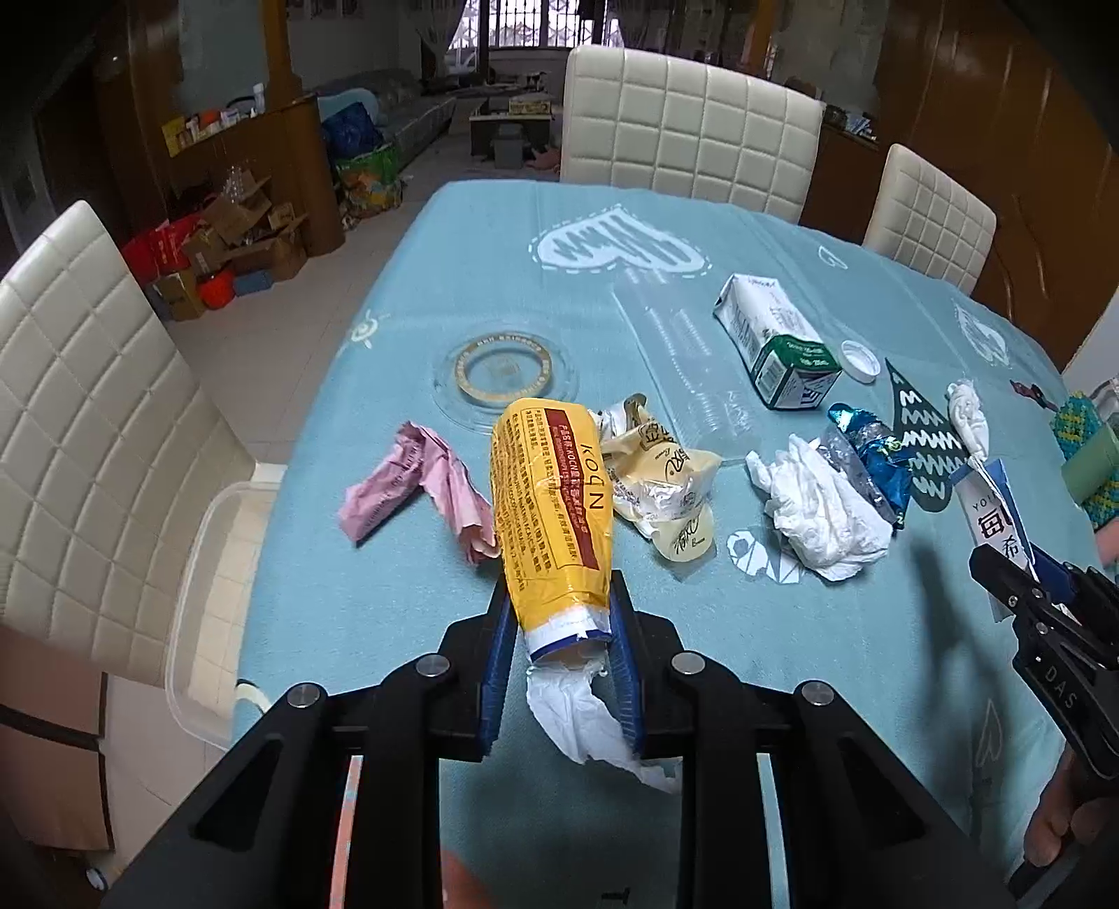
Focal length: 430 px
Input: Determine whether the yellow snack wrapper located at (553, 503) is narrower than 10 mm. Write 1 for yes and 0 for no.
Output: 0
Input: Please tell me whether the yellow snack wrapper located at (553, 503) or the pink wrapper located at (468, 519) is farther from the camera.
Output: the pink wrapper
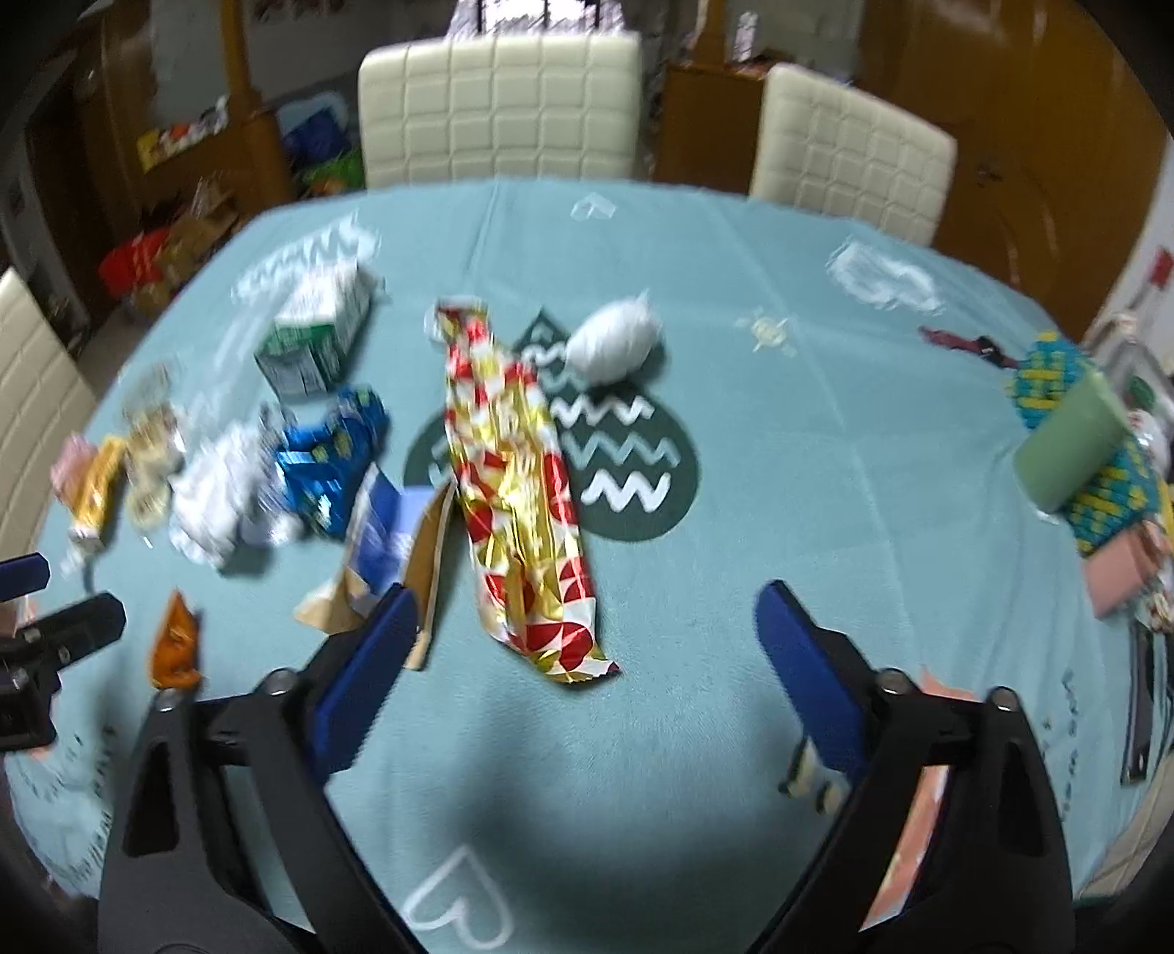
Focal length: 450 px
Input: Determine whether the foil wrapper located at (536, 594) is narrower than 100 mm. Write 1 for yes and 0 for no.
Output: 1
